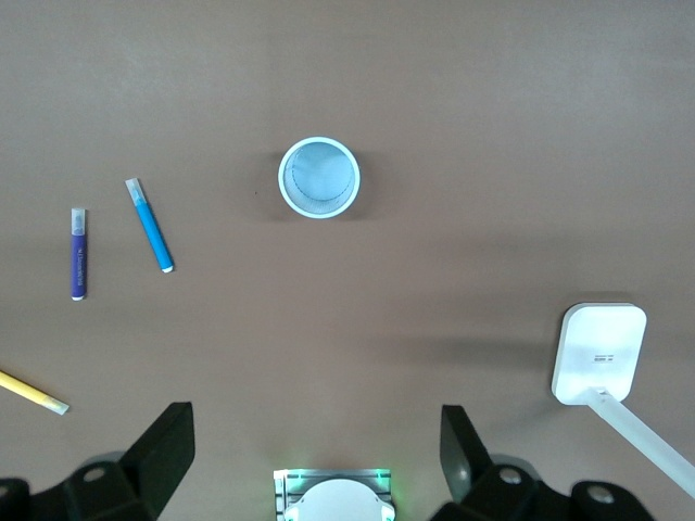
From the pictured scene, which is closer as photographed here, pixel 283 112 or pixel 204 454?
pixel 283 112

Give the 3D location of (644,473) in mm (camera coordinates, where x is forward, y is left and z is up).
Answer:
(714, -505, -363)

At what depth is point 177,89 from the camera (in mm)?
525

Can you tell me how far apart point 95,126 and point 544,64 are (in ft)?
1.898

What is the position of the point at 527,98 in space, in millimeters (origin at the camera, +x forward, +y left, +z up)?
(537, -228, 211)

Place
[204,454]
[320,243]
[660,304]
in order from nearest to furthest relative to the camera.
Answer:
[320,243] → [660,304] → [204,454]

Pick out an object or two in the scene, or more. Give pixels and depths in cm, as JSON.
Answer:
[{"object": "blue marker", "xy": [150, 225], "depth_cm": 56.5}, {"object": "pale blue cup", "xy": [320, 177], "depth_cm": 55.6}]

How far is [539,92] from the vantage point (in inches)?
21.08

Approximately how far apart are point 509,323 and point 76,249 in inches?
24.68

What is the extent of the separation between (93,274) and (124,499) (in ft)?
1.925

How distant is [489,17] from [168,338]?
0.613m

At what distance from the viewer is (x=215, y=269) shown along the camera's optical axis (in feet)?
1.946

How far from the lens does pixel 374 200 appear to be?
570 mm

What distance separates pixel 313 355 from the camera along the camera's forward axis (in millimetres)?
635

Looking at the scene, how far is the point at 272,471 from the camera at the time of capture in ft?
2.283

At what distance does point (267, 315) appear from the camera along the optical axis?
0.615 metres

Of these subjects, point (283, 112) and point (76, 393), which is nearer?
point (283, 112)

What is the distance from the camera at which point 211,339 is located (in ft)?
2.048
